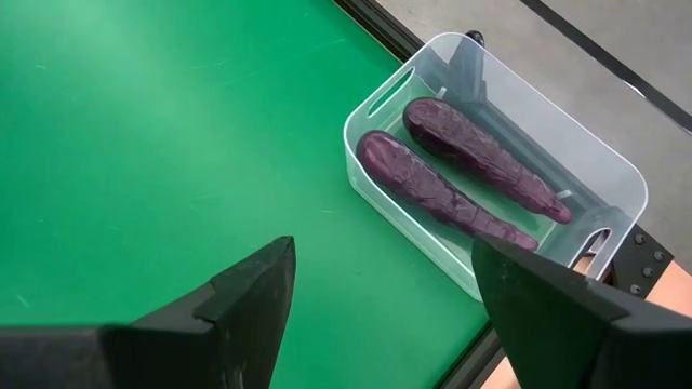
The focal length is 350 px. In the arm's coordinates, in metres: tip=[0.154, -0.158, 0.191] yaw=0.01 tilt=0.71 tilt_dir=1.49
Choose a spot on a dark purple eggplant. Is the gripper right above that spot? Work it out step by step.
Dark purple eggplant: pixel (397, 169)
Spot straight below the gripper: (340, 295)
Gap right in the picture ≈ 0.041 m
Gap up in the picture ≈ 0.095 m
Picture right, in the arm's axes = (cos(yaw), sin(yaw)) = (cos(0.01), sin(0.01)) = (1.000, 0.010)
Picture up, in the arm's axes = (-sin(yaw), cos(yaw)) = (-0.010, 1.000)
Move = gap right × picture right + gap up × picture up = 0.041 × (1.000, 0.010) + 0.095 × (-0.010, 1.000) = (0.040, 0.095) m
Goal = tip + move = (0.154, -0.158) + (0.040, 0.095) = (0.194, -0.063) m
Distance to move = √(0.040² + 0.095²) = 0.103 m
Lined up (within 0.02 m)? 0.103 ≥ 0.02, so no
